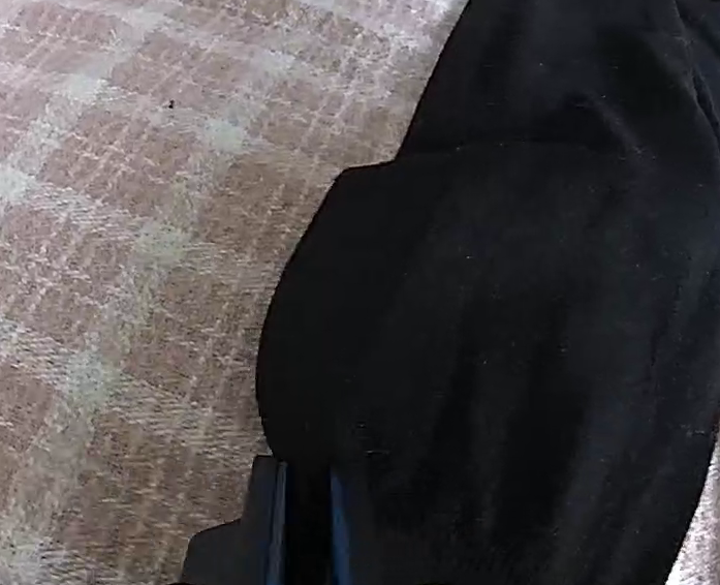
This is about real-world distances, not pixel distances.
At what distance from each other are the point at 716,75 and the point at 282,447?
29.1 centimetres

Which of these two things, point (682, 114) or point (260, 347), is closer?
point (260, 347)

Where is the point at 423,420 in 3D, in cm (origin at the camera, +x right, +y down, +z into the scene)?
(1.4, 2.8, 13.6)

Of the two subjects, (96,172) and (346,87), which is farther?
(346,87)

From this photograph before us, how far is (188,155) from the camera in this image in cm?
16.6

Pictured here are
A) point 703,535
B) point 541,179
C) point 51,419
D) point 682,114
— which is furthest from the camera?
point 682,114

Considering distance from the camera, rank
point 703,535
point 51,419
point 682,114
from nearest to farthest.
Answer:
point 51,419, point 703,535, point 682,114

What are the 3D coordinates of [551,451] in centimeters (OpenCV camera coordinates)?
(4.4, 3.6, 13.8)

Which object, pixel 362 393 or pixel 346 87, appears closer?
pixel 362 393

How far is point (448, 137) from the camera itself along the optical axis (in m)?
0.19

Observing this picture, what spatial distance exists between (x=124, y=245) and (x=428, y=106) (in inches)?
4.18

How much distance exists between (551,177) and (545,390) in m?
0.07

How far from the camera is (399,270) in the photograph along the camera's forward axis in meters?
0.15

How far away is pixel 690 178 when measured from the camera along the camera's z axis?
0.20m

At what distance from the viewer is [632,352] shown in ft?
0.52

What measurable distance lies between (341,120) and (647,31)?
169 mm

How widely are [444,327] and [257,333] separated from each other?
4.4cm

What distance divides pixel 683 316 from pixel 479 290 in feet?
0.22

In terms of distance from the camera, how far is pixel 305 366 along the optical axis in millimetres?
137

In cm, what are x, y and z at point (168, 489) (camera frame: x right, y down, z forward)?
(-3.8, 3.9, 11.9)

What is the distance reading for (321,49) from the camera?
0.21 meters

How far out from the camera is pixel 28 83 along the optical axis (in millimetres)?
168

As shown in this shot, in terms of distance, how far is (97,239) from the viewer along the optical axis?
0.477 ft
